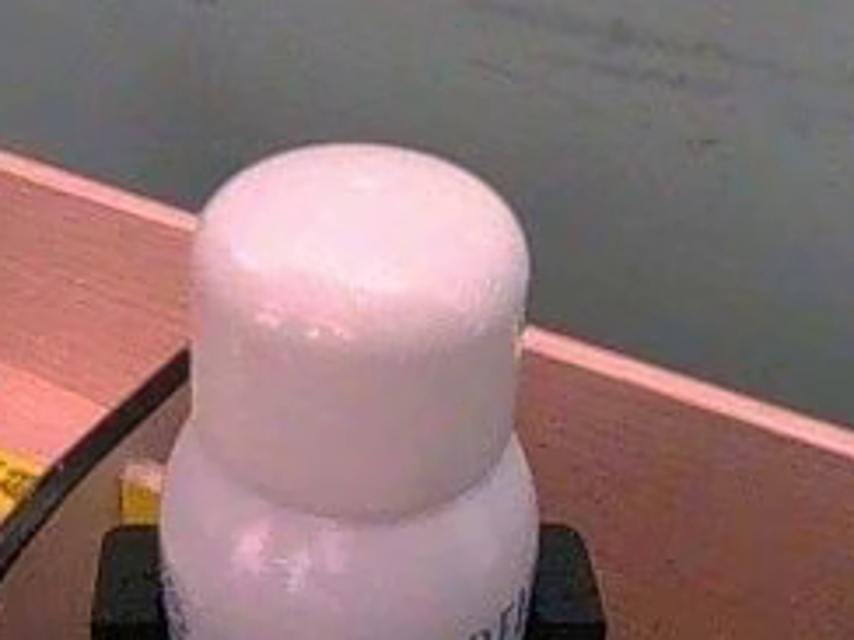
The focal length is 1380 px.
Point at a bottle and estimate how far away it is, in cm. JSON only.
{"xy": [344, 491], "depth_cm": 12.7}
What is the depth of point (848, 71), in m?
0.26
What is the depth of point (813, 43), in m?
0.26
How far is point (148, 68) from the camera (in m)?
0.37
